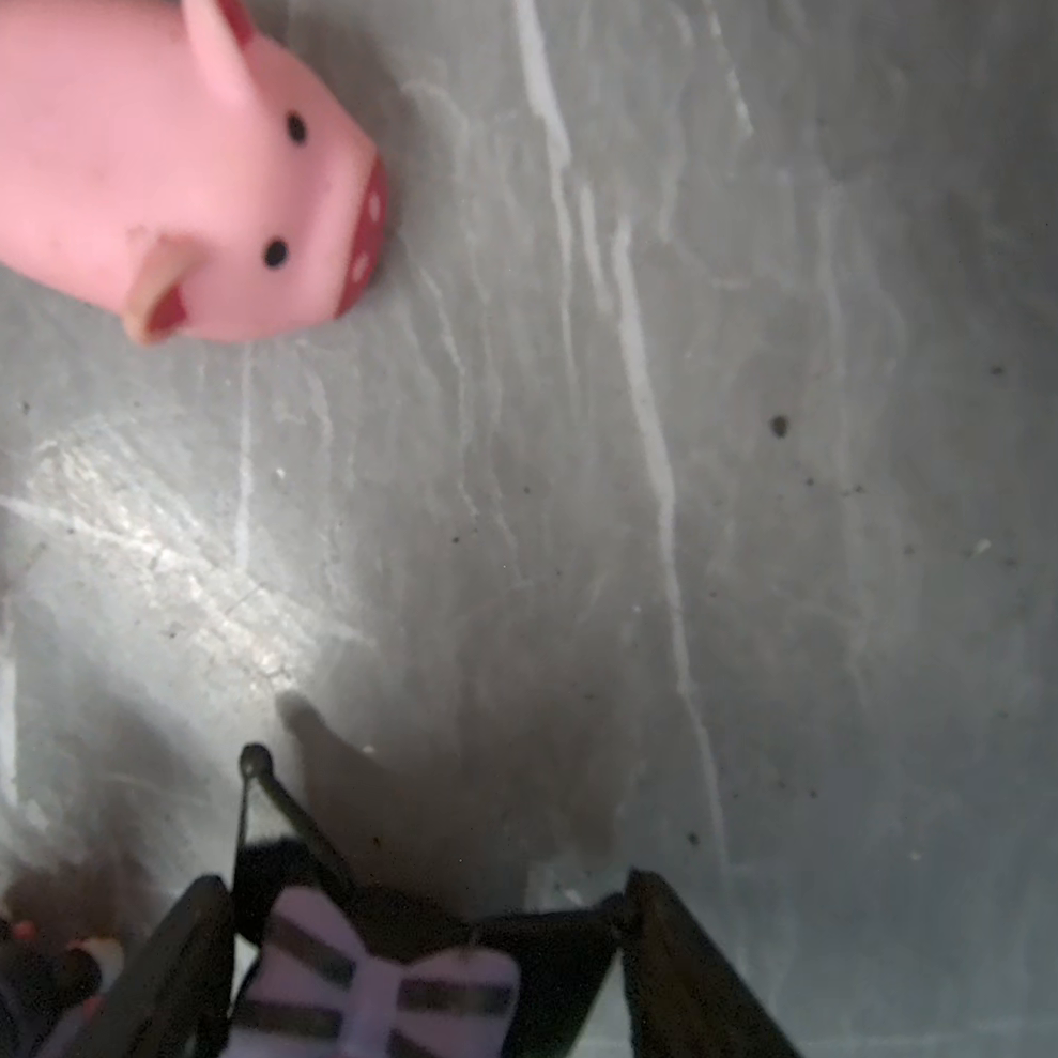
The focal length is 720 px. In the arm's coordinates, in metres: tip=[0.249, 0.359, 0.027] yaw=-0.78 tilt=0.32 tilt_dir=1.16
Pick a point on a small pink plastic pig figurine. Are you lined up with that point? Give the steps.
Small pink plastic pig figurine: at (148, 156)
Where the gripper would land: (419, 910)
Gap right in the image ≈ -0.024 m
Gap up in the image ≈ 0.084 m
Image right, in the arm's axes = (cos(yaw), sin(yaw)) = (cos(-0.78), sin(-0.78)) = (0.711, -0.703)
Image up, in the arm's axes = (-sin(yaw), cos(yaw)) = (0.703, 0.711)
Move = gap right × image right + gap up × image up = -0.024 × (0.711, -0.703) + 0.084 × (0.703, 0.711) = (0.042, 0.077) m
New position = tip + move = (0.249, 0.359) + (0.042, 0.077) = (0.291, 0.436) m
Length of the move = √(0.042² + 0.077²) = 0.088 m
Lined up (within 0.02 m)? 0.088 ≥ 0.02, so no
